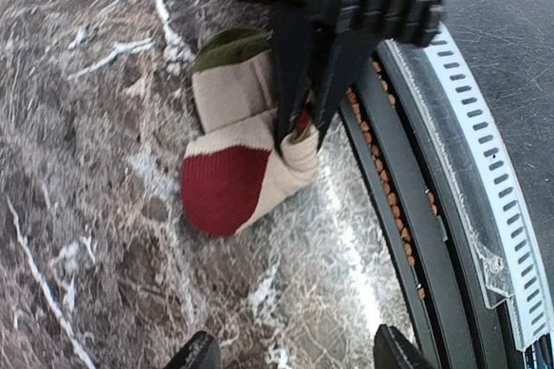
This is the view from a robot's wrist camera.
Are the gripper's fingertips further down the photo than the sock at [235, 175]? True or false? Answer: True.
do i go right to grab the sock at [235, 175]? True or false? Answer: False.
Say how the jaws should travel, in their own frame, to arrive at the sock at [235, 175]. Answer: Left by 2.9 cm, up by 2.1 cm, forward by 8.1 cm.
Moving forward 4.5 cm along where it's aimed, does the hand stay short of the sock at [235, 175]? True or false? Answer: True.
